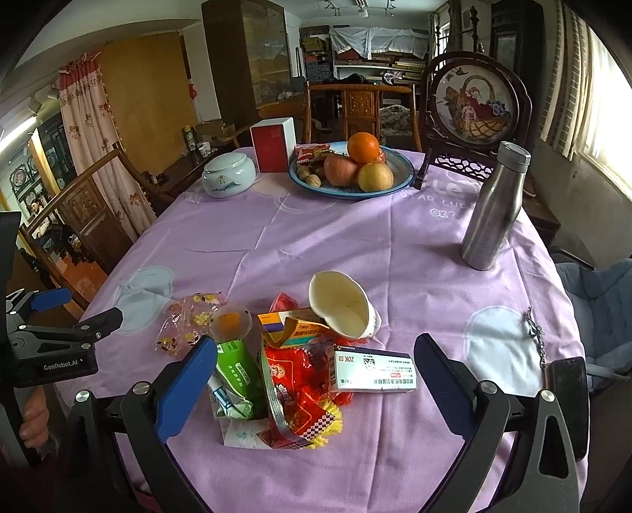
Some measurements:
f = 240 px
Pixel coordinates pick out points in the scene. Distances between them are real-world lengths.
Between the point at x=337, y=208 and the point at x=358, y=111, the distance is 866 mm.
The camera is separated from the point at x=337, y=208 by 470 mm.
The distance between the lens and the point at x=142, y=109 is 1281 mm.
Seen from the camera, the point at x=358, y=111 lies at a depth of 1006 mm.
